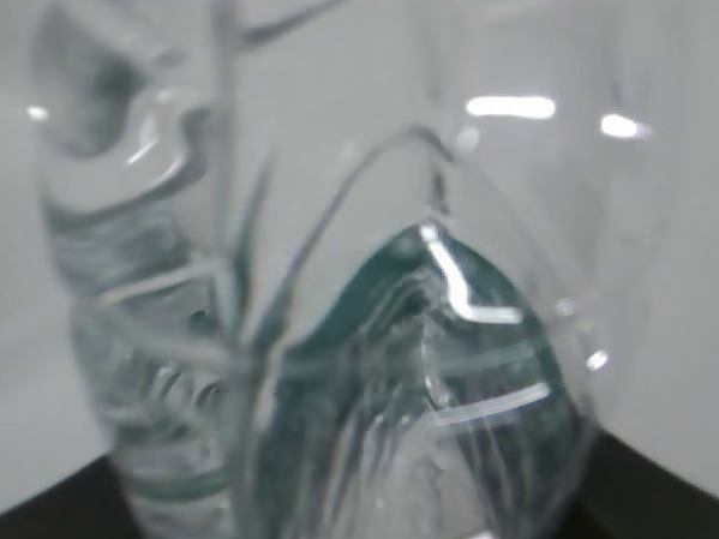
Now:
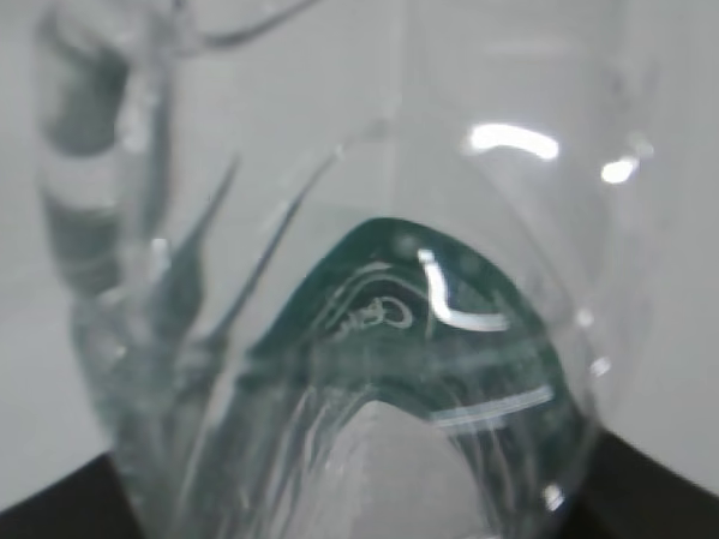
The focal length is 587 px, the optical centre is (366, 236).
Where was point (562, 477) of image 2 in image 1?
on the gripper
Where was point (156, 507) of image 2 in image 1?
on the gripper
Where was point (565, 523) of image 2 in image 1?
on the gripper
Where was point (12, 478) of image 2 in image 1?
hidden
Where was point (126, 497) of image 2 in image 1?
on the gripper
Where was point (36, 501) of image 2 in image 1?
on the gripper
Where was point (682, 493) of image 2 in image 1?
on the gripper
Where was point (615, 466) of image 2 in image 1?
on the gripper
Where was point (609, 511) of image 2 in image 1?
on the gripper
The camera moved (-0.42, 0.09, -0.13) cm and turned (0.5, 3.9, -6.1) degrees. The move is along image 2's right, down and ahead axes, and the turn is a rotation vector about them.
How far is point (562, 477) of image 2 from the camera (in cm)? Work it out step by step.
Same point in image 1: it moves with the camera, so can't triangulate
Depth ≈ 7.2 cm
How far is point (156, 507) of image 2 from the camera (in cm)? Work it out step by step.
Same point in image 1: it moves with the camera, so can't triangulate
Depth ≈ 6.7 cm
